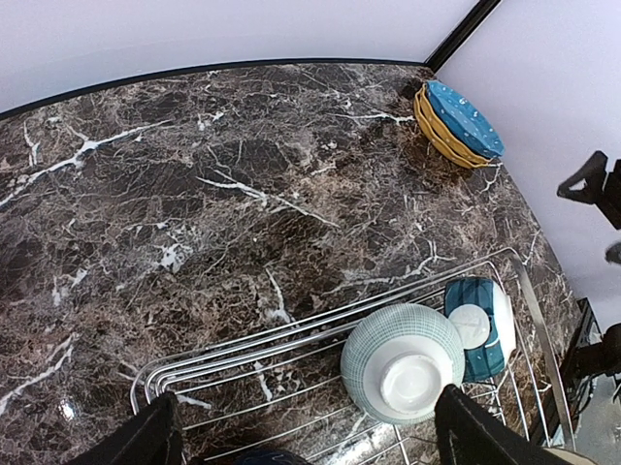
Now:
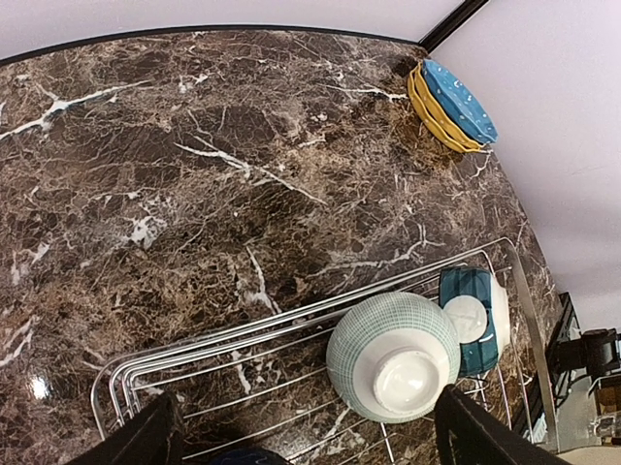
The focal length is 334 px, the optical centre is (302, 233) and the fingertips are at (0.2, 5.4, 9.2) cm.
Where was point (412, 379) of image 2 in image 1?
[416, 381]
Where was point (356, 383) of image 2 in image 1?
[366, 386]
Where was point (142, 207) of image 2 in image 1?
[169, 236]
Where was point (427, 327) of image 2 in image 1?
[429, 334]
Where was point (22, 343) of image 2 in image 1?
[63, 357]
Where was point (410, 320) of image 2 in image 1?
[414, 327]
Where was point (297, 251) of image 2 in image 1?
[312, 271]
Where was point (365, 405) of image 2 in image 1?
[375, 407]
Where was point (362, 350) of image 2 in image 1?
[370, 356]
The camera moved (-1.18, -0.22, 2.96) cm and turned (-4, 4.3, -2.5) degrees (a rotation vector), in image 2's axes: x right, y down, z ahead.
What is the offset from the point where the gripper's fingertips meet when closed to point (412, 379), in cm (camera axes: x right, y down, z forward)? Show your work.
In image 1: (416, 381)
Lens distortion: large, but it mostly cancels out here
Corrected for the turn = (416, 381) rotated by (4, -4.3, 2.5) degrees = (380, 355)
Shift in x = 380 - 412 = -32 px
Pixels from centre = 380 - 302 = 78 px
Depth = (focal length · move right - pixels from centre · move ahead) / shift = (334 · (-1.18) - 78 · 2.96) / (-32) = (-394.12 - 230.88) / (-32) = -625 / (-32) = 19.5 cm
Right of the camera ≈ 7.2 cm
Down from the camera ≈ 9.5 cm
From the fingertips = (right, down, depth) - fingertips = (7.2, 9.5, 19.5) - (0.2, 5.4, 9.2) = (7.0, 4.1, 10.3) cm
Is that point where the fingertips would close? no
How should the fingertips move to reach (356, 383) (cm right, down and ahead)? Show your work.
In image 1: (366, 386)
Lens distortion: too large to triangulate
Depth ≈ 21.5 cm
Right of the camera ≈ 3.8 cm
Down from the camera ≈ 10.4 cm
From the fingertips = (right, down, depth) - fingertips = (3.8, 10.4, 21.5) - (0.2, 5.4, 9.2) = (3.6, 5.0, 12.3) cm
Is that point where the fingertips would close? no
